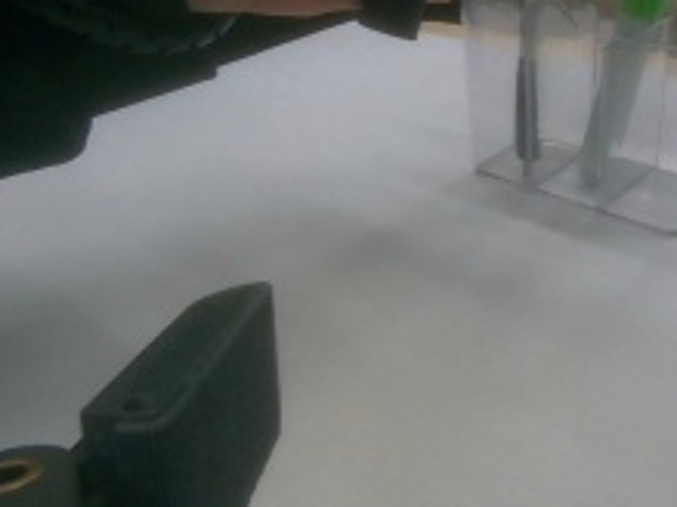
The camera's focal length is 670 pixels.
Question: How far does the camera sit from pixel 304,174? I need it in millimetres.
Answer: About 404 mm

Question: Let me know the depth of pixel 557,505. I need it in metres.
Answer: About 0.187 m

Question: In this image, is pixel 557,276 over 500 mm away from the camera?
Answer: No

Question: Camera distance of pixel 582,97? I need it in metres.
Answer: About 0.293 m

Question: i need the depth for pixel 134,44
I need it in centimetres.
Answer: About 23.8 cm

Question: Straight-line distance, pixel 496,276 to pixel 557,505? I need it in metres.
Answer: About 0.119 m

